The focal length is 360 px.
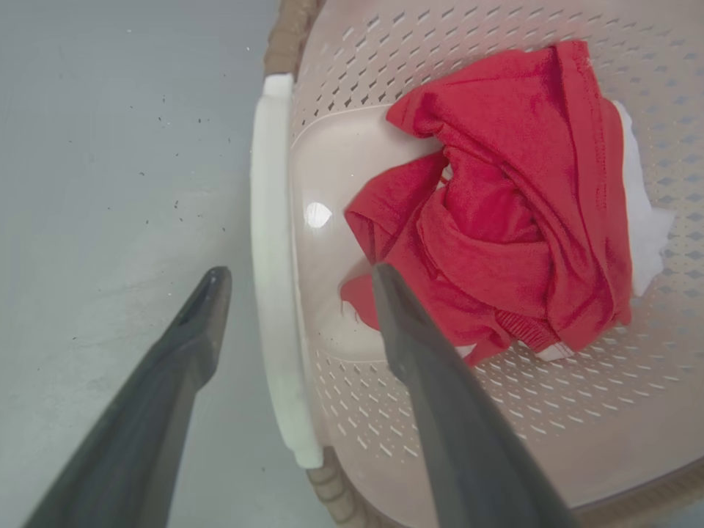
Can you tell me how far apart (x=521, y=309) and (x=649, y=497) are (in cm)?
11.6

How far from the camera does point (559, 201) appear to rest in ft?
0.772

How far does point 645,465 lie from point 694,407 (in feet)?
0.206

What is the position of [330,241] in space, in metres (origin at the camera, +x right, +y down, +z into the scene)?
(-0.018, -0.019, 0.302)

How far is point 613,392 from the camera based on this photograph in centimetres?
25.0

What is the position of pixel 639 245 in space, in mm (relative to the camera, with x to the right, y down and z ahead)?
(204, -14, 274)

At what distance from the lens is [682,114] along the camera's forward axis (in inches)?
10.27

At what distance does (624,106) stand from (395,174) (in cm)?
17.5

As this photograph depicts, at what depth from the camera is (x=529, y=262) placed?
24.7cm

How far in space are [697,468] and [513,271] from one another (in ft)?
0.419

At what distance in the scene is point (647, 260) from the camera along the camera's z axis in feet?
0.909

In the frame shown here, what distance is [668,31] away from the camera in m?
0.226

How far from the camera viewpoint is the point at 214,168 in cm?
27.8

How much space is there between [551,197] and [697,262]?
13.0cm

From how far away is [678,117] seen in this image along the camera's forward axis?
10.36 inches

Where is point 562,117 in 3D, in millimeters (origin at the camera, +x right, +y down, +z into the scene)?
(130, -91, 232)

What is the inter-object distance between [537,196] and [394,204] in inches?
3.77

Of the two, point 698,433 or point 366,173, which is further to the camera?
point 366,173

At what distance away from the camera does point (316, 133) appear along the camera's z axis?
11.61 inches

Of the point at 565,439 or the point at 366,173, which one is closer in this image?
the point at 565,439
